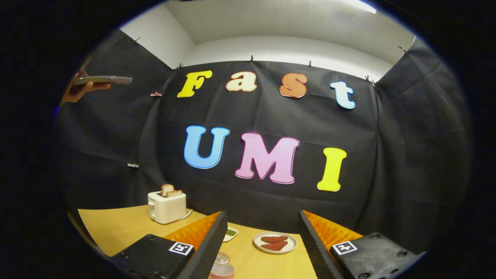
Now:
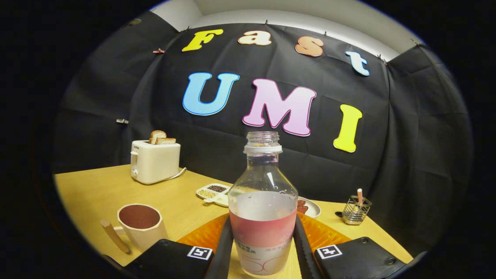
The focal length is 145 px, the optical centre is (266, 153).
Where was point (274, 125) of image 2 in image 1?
[262, 176]
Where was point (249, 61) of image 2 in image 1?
[238, 111]
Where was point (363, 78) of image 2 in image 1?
[348, 112]
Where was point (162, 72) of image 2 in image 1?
[162, 119]
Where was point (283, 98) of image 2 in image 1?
[268, 151]
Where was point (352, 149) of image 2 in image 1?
[336, 188]
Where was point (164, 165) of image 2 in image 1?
[175, 210]
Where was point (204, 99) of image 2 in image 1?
[201, 153]
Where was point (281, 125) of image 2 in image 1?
[268, 176]
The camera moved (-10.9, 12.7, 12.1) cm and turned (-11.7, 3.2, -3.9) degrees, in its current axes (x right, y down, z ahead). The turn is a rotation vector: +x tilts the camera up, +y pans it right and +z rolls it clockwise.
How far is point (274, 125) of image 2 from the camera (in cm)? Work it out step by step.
Same point in image 1: (262, 176)
Lens distortion: too large to triangulate
Depth by eye ≈ 68.9 cm
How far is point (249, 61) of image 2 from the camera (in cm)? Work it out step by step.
Same point in image 1: (238, 111)
Lens distortion: too large to triangulate
Depth by eye ≈ 68.2 cm
